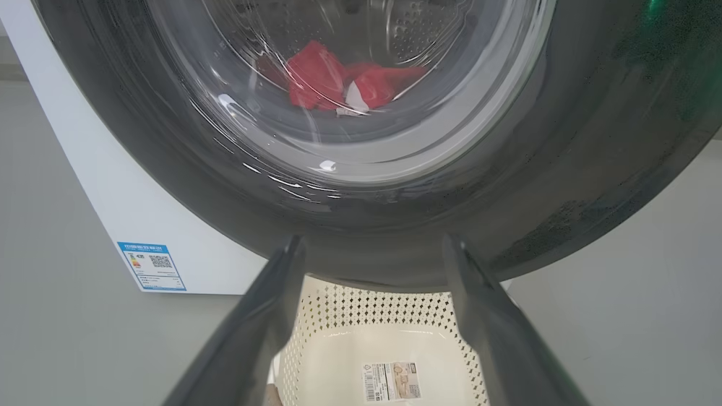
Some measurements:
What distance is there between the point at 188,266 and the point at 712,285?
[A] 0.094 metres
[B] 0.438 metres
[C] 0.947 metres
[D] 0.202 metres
C
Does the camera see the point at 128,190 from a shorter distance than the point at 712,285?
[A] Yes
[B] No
A
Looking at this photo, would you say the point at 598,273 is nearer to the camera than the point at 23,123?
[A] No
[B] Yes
B
